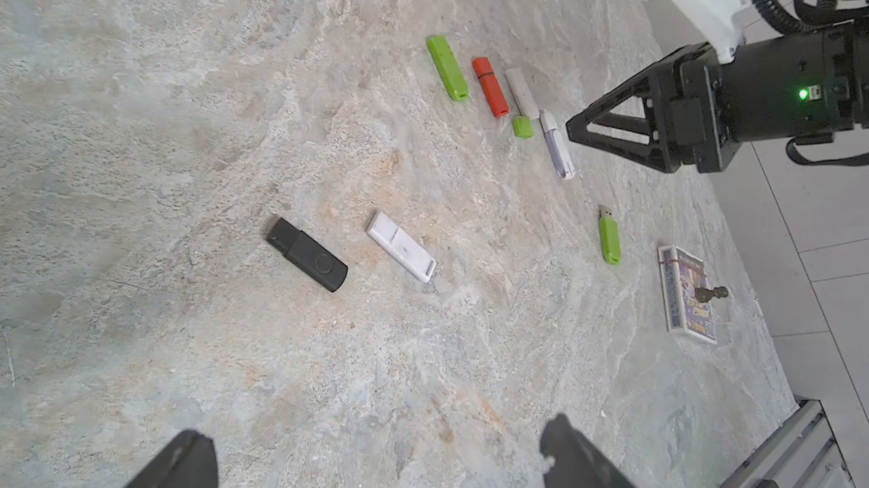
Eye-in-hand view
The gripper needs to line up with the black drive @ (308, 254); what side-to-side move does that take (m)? 0.044 metres left
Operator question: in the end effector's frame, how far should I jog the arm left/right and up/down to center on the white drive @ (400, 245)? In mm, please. 12 millimetres right / 95 millimetres down
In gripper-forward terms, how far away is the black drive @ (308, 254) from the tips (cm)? 16.7 centimetres
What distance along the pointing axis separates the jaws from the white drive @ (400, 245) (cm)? 20.6 centimetres
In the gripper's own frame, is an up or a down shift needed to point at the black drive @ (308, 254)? down
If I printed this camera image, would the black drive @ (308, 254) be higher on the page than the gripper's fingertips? yes
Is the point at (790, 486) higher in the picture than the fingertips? no
